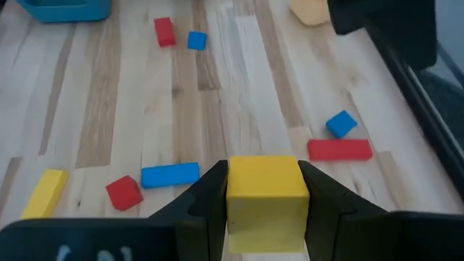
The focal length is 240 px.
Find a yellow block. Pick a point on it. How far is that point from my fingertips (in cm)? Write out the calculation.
Where the fingertips would meet: pixel (258, 172), depth ≈ 10.9 cm
Yellow block: pixel (264, 190), depth ≈ 8.5 cm
Ahead = object depth - fingertip depth = 8.5 - 10.9 = -2.4 cm
Right of the fingertips ≈ 0.0 cm
Down from the fingertips ≈ 0.2 cm
Distance = √(ahead² + right² + down²) = √((-2.4)² + 0.0² + 0.2²) = 2.4 cm
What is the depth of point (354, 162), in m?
0.349
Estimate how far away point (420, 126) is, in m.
0.384
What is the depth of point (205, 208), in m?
0.064
